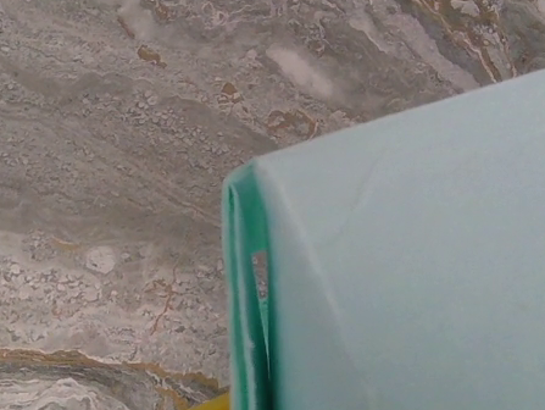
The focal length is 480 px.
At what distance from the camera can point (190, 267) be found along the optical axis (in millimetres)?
186

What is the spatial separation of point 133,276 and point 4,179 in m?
0.06

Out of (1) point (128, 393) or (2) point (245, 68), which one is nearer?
(1) point (128, 393)

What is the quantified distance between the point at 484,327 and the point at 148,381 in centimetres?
11.9

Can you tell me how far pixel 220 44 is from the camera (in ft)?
0.67

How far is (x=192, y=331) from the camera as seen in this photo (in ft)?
0.60

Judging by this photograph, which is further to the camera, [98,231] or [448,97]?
[448,97]

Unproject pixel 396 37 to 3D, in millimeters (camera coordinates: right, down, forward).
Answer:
(58, -78, 229)

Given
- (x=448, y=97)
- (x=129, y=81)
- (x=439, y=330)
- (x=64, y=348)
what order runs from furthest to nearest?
1. (x=448, y=97)
2. (x=129, y=81)
3. (x=64, y=348)
4. (x=439, y=330)

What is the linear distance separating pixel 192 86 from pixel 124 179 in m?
0.05

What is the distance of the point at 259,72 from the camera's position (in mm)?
207

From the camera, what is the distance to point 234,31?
206mm

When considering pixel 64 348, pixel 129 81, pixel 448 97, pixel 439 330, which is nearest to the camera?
pixel 439 330

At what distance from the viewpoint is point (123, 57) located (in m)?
0.19

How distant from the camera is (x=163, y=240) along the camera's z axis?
0.18m

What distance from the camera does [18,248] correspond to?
171 mm

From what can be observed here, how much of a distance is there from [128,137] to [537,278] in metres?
0.15

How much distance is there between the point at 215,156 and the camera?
19.6 cm

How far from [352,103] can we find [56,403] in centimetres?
17.0

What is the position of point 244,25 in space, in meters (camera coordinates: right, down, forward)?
(-0.012, -0.076, 0.208)

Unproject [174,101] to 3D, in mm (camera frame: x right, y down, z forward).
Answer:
(-39, -41, 195)

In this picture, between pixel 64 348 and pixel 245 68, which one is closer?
pixel 64 348
